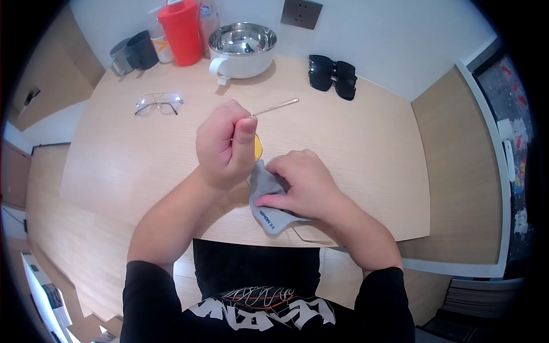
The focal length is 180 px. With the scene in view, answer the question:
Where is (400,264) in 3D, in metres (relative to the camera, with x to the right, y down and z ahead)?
(0.273, 0.171, 0.262)

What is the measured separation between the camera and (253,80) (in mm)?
375

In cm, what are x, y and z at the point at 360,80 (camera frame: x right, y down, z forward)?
(27.3, -30.5, 41.0)

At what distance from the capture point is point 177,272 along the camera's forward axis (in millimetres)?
913

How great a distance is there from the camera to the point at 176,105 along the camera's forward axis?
0.328 metres

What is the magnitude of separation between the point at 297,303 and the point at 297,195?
203mm

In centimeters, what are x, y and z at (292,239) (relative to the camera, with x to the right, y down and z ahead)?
(4.3, 10.6, 32.0)

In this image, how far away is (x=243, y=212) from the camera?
0.315m

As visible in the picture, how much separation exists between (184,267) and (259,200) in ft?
3.243

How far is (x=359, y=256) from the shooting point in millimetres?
272

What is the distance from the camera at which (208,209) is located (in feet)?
0.770

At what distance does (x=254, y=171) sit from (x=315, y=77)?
1.080ft

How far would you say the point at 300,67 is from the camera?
40.6 cm

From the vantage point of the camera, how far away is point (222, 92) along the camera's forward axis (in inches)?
14.08

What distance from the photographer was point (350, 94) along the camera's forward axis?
405 mm
